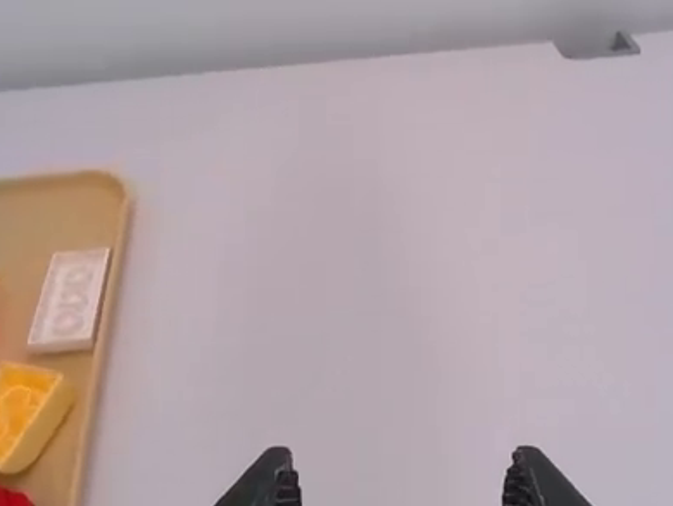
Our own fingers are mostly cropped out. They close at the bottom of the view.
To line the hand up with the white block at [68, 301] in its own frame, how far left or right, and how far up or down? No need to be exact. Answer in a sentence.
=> The alignment correction needed for the white block at [68, 301] in the end effector's frame is 18 cm left and 12 cm down.
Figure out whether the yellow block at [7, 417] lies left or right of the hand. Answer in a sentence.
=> To center on the yellow block at [7, 417], the arm must translate left.
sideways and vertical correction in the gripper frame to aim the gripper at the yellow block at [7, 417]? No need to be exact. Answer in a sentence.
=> The alignment correction needed for the yellow block at [7, 417] in the gripper's own frame is 17 cm left and 13 cm down.
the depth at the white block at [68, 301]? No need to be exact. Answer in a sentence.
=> The range from the camera to the white block at [68, 301] is 36 cm.
